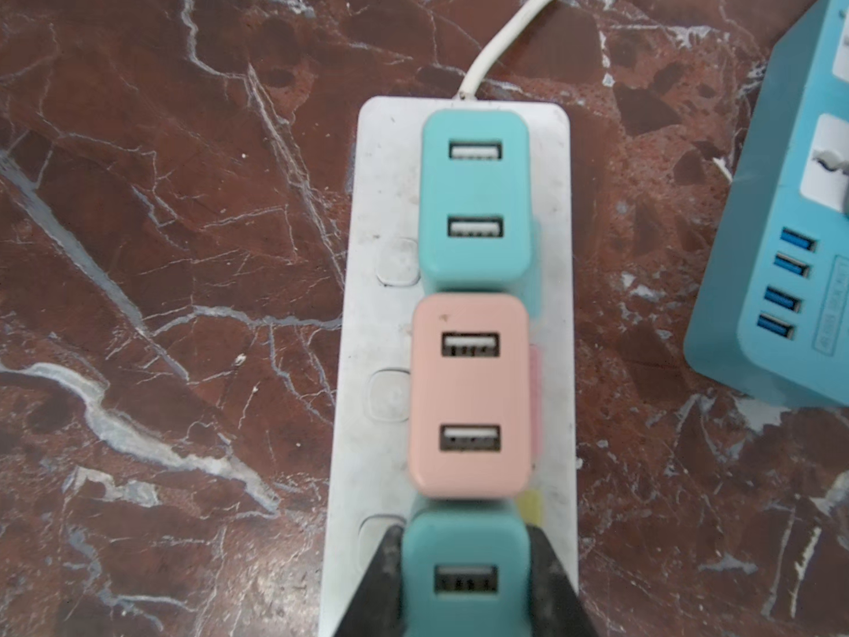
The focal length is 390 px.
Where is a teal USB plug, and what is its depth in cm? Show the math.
Location: (465, 578)
Endpoints: (402, 582), (530, 582)
Size in pixels = 530 - 402 = 128 px
Physical size ≈ 2.5 cm
Depth = focal length * physical size / size in pixels = 390 * 2.5 / 128 = 7.6 cm
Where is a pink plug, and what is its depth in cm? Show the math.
Location: (469, 393)
Endpoints: (410, 395), (536, 396)
Size in pixels = sqrt((536 - 410)^2 + (396 - 395)^2) = 126 px
Physical size ≈ 2.6 cm
Depth = focal length * physical size / size in pixels = 390 * 2.6 / 126 = 8.0 cm
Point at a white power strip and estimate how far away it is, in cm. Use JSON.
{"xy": [362, 332], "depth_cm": 13.0}
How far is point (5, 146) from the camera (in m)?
0.173
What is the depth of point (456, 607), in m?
0.075
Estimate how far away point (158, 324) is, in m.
0.160
